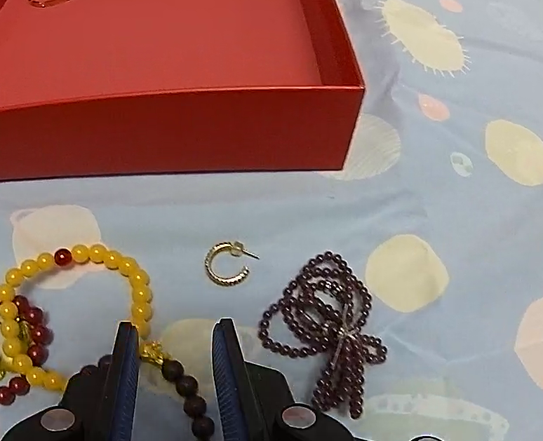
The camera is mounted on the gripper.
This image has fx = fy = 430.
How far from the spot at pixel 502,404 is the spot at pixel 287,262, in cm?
They're about 10.8 cm apart.
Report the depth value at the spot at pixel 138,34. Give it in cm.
Approximately 24.6 cm.
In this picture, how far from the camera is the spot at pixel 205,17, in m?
I'd say 0.255 m.
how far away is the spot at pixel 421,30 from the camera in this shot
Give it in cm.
I'd estimate 24.6 cm.
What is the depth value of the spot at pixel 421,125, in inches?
Depth: 8.1 in.
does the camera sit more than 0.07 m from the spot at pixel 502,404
yes
